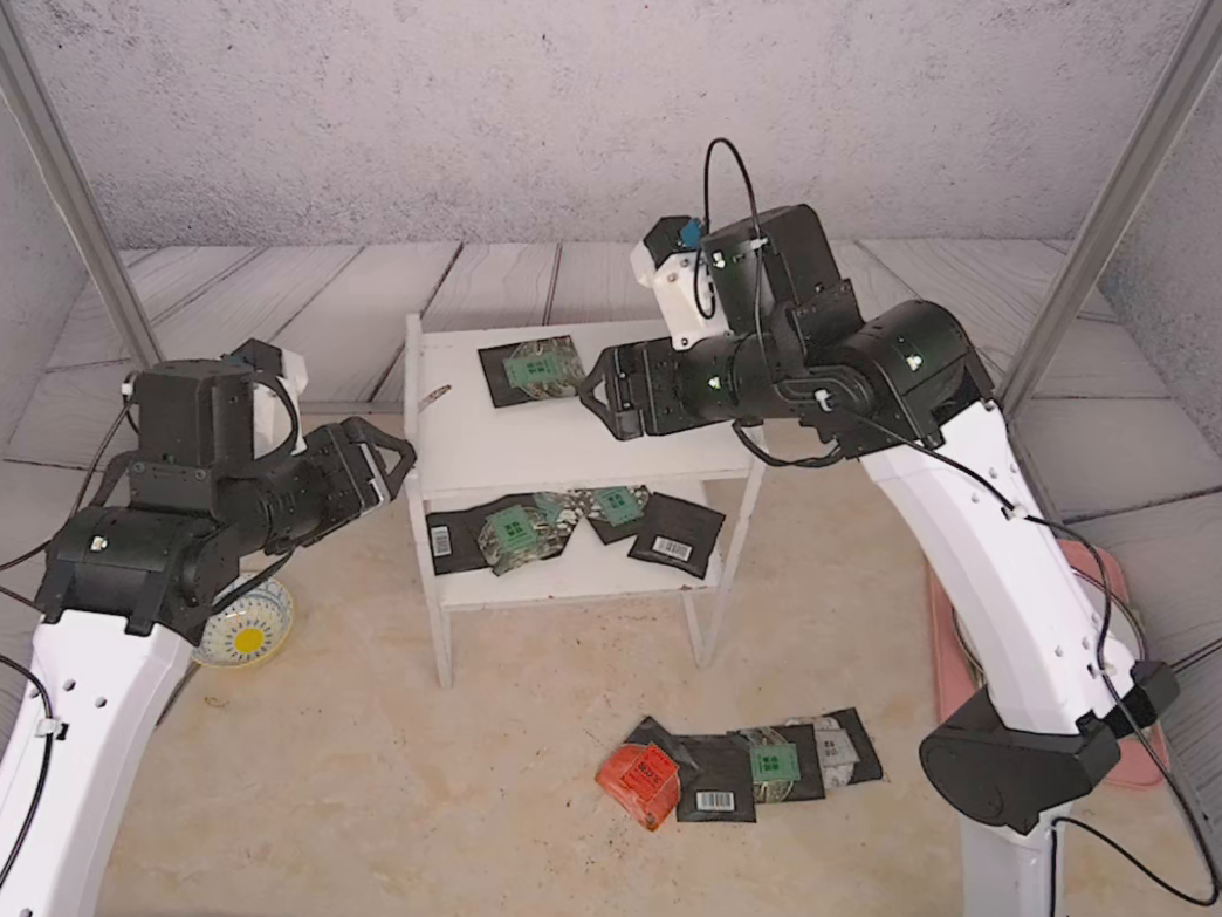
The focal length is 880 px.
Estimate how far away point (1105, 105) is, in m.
0.952
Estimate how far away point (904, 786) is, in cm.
89.2
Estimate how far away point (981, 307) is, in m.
1.164
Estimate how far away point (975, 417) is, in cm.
47.4
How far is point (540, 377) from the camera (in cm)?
79.2
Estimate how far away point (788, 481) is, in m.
1.164
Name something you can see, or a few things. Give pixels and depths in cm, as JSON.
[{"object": "black barcode tea bag", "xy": [670, 533], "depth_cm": 89.2}, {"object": "green crumpled tea bag", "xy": [535, 529], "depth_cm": 88.7}, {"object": "small green tea bag", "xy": [616, 513], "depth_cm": 90.8}, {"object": "black barcode tea bag", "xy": [452, 538], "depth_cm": 89.1}]
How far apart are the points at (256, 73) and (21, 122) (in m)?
0.251
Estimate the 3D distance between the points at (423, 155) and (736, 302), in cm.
59.9
